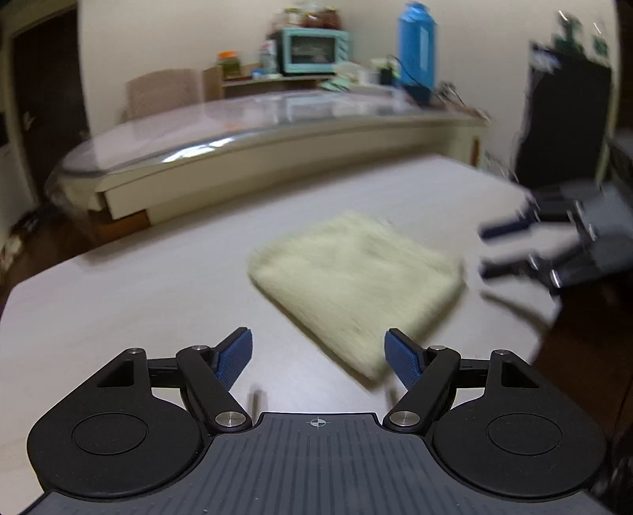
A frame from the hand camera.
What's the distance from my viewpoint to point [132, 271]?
I'd estimate 27.1 cm.

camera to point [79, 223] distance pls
Close to 33.3 cm.

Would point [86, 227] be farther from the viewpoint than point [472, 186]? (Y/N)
N.

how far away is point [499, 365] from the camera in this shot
Point [499, 365] sits about 8.0 cm away.

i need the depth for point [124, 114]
127.2 cm.

